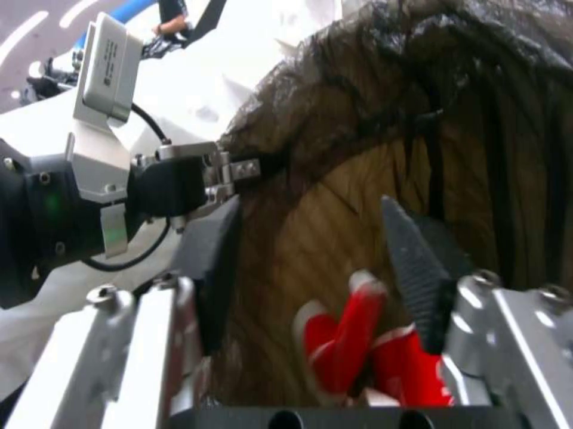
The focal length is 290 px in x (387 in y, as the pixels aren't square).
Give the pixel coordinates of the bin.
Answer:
(334,232)

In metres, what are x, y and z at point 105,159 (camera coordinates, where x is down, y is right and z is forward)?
(-0.034, -0.147, 0.235)

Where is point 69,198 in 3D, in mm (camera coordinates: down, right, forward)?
(-10, -165, 219)

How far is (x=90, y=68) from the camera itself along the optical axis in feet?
0.78

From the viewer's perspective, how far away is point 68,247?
225mm

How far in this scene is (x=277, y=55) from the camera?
0.43 metres

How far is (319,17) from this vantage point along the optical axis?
424 mm

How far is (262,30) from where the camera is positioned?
0.43 metres

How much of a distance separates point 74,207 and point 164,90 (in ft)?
0.78

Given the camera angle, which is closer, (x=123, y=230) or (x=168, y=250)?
(x=123, y=230)

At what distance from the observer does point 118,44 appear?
24.9cm

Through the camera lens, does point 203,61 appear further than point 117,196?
Yes

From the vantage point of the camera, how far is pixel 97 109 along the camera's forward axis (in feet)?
0.82

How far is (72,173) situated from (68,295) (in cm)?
25.0

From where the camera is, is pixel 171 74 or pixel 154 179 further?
pixel 171 74

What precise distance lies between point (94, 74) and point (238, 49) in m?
0.24

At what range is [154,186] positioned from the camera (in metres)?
0.26

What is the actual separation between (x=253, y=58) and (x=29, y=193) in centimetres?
31.2
